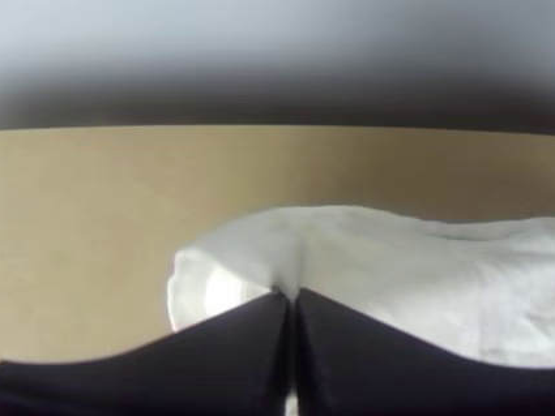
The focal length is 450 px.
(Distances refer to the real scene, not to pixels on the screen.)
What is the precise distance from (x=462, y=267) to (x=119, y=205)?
0.557 ft

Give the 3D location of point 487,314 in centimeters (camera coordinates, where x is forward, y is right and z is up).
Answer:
(19.5, 10.0, -5.2)

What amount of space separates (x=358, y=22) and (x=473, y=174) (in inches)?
5.85

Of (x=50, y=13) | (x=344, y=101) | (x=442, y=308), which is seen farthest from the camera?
(x=344, y=101)

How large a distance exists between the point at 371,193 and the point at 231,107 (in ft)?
0.65

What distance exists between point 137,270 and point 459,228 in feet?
0.51

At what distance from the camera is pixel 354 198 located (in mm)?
234

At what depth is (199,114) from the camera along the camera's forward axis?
0.40 m

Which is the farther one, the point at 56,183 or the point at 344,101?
the point at 344,101

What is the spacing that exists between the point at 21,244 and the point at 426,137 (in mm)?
235

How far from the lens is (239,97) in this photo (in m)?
0.38

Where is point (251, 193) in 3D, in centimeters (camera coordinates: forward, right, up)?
(22.9, -1.3, 0.7)

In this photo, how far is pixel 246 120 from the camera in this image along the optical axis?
40.9cm

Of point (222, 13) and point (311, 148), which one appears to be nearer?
point (311, 148)

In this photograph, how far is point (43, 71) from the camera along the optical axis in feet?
1.08

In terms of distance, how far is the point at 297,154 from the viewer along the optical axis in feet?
0.80

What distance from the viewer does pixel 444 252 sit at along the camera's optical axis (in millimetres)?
200

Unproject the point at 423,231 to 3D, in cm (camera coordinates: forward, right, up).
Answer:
(20.5, 6.9, -1.2)

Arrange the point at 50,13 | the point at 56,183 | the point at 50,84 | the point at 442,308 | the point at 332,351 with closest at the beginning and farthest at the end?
the point at 332,351 → the point at 442,308 → the point at 56,183 → the point at 50,13 → the point at 50,84

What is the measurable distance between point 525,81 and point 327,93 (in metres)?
0.20

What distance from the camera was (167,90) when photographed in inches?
14.46

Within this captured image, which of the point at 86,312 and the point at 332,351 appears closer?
the point at 332,351

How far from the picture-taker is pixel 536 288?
0.667ft
